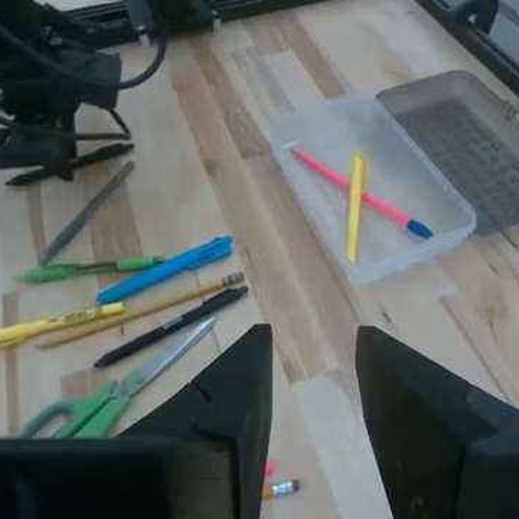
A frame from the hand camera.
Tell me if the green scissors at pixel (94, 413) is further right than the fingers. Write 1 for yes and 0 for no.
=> 0
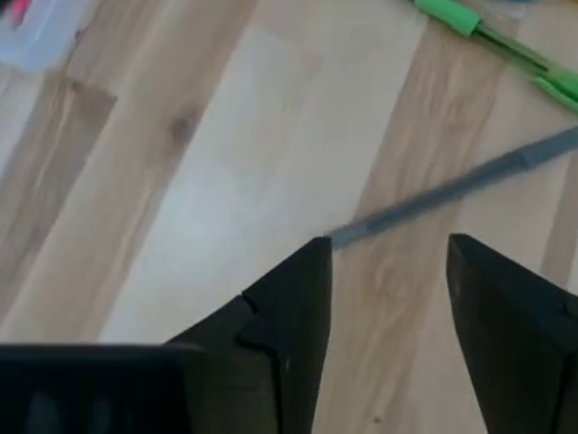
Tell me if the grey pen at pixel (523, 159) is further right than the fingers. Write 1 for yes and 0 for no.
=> 1
